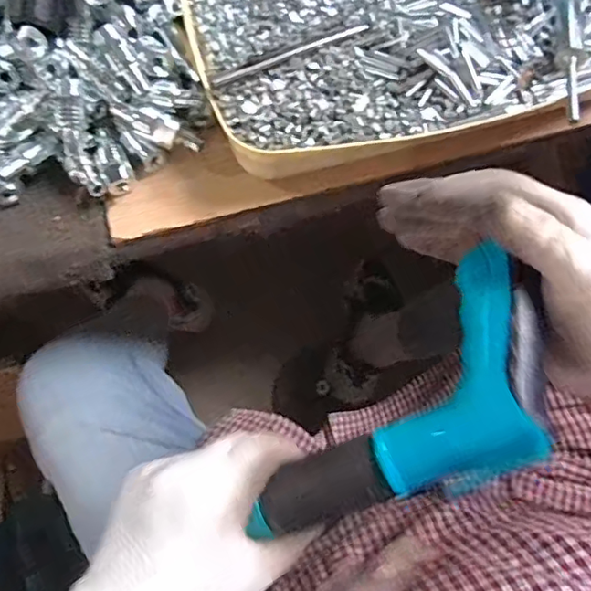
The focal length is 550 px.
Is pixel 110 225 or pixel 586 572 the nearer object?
pixel 586 572

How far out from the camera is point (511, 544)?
28.9 centimetres

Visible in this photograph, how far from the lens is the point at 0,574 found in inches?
34.37

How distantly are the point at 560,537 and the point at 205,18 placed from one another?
406mm

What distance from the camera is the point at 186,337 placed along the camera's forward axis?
0.907 m

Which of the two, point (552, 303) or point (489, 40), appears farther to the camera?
point (489, 40)

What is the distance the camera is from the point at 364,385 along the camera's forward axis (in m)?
0.860

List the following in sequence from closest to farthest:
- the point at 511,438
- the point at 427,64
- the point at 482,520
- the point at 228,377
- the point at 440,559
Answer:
1. the point at 511,438
2. the point at 440,559
3. the point at 482,520
4. the point at 427,64
5. the point at 228,377

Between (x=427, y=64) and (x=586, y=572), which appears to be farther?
(x=427, y=64)

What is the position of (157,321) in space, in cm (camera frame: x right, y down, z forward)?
(-22.3, 4.1, 88.6)

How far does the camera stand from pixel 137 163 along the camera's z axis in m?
0.402

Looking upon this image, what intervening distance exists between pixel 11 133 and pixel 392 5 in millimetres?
296

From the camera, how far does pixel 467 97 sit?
0.373 metres

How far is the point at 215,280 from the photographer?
0.915 m

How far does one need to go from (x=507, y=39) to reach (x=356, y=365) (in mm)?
568

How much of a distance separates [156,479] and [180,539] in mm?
33

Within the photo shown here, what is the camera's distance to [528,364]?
255mm

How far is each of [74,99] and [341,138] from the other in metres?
0.191

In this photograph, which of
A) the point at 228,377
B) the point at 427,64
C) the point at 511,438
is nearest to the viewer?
the point at 511,438

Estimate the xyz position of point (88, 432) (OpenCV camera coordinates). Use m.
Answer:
(-0.180, 0.119, 0.480)

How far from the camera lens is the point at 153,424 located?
512 mm

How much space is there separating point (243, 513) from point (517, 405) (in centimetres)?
14.0

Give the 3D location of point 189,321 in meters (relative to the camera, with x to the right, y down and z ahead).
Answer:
(-0.175, 0.042, 0.907)
